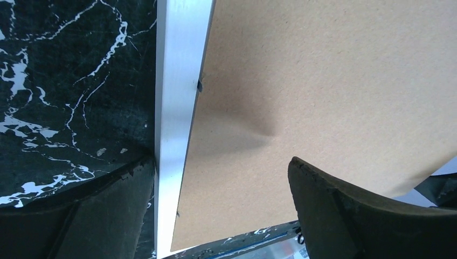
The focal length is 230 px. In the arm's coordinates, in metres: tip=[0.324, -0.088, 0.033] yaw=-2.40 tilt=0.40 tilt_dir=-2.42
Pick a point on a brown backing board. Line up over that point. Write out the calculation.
Brown backing board: pixel (330, 77)
Where the gripper would land: (215, 149)
Offset right in the image: about 0.078 m
Offset up in the image: about 0.036 m
Image right, in the arm's axes = (cos(yaw), sin(yaw)) = (cos(-2.40), sin(-2.40)) = (-0.737, -0.675)
Image up, in the arm's axes = (-sin(yaw), cos(yaw)) = (0.675, -0.737)
Move = offset right * image right + offset up * image up = 0.078 * (-0.737, -0.675) + 0.036 * (0.675, -0.737) = (-0.033, -0.079) m
New position = tip + move = (0.324, -0.088) + (-0.033, -0.079) = (0.291, -0.167) m
Distance to move = sqrt((-0.033)^2 + (-0.079)^2) = 0.086 m
Lined up already (within 0.02 m)? 0.086 >= 0.02, so no
